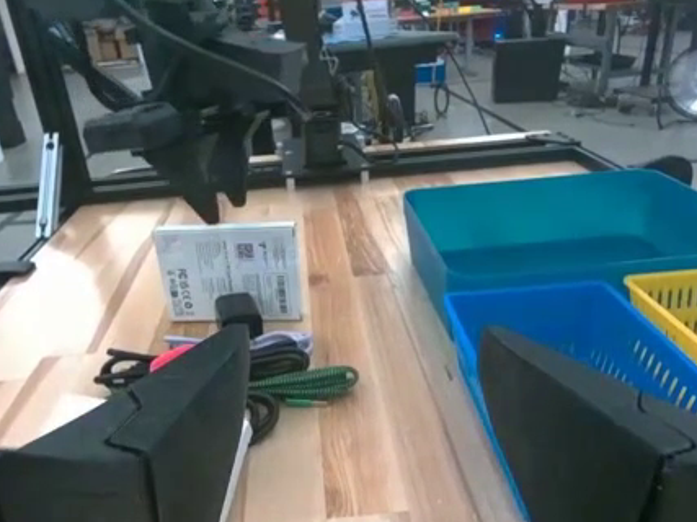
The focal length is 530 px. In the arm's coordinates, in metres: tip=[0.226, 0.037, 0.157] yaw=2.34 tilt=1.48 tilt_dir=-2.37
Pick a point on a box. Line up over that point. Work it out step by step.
Box: at (221, 260)
Going straight down, the gripper lands: below the image
Gap right in the image ≈ -0.097 m
Gap up in the image ≈ 0.301 m
Image right, in the arm's axes = (cos(yaw), sin(yaw)) = (cos(2.34), sin(2.34)) = (-0.696, 0.718)
Image up, in the arm's axes = (-sin(yaw), cos(yaw)) = (-0.718, -0.696)
Move = gap right × image right + gap up × image up = -0.097 × (-0.696, 0.718) + 0.301 × (-0.718, -0.696) = (-0.149, -0.279) m
Goal = tip + move = (0.226, 0.037) + (-0.149, -0.279) = (0.077, -0.242) m
Length of the move = √((-0.149)² + (-0.279)²) = 0.316 m
Lined up to begin with (within 0.02 m)? 0.316 ≥ 0.02, so no
